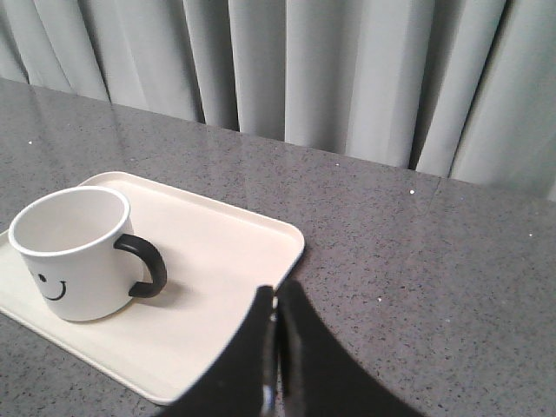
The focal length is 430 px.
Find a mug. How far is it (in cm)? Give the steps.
Location: (74, 239)
Endpoints: (52, 193), (120, 308)
Apparent size = sqrt((120 - 52)^2 + (308 - 193)^2) = 134 px
True size: about 11.9 cm
Depth = focal length * true size / apparent size = 430 * 11.9 / 134 = 38.2 cm
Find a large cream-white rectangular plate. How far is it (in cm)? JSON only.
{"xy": [222, 249], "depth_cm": 45.3}
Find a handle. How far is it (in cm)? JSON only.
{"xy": [130, 243], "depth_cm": 34.9}
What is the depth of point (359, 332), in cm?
36.9
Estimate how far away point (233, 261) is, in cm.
43.8
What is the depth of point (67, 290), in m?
0.347
